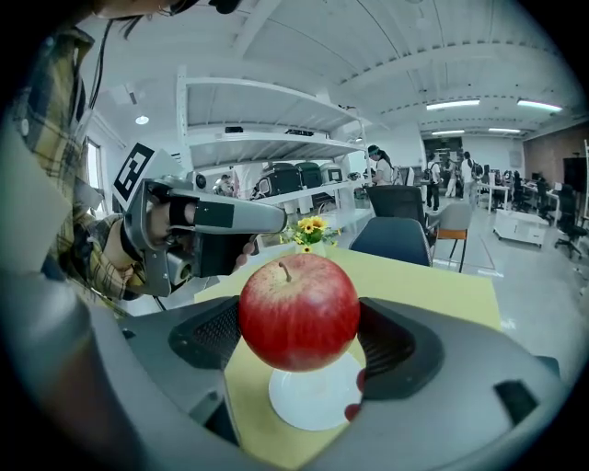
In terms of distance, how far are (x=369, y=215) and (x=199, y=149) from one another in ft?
6.58

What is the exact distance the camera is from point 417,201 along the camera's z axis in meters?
0.76

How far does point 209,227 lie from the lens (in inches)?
3.98

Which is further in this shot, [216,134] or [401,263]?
[216,134]

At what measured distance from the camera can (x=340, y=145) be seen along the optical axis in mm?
1260

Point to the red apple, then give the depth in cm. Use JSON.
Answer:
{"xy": [300, 312], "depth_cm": 6.0}

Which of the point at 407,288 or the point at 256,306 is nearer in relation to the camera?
the point at 256,306

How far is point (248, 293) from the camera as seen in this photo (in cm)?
7.3

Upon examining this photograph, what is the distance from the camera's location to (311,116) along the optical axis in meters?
1.31

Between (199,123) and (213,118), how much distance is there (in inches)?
5.89

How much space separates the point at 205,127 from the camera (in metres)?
0.98

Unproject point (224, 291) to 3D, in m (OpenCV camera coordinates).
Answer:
(-0.276, 0.221, 0.463)

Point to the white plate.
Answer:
[313, 400]

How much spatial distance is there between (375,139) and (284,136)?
202.83 inches

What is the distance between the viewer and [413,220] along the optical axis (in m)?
0.60

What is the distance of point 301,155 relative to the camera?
153.2cm

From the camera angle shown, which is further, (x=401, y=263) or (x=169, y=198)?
(x=401, y=263)

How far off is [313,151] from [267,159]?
0.52 metres

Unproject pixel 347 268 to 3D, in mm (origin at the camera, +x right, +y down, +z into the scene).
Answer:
(172, 125, 460)
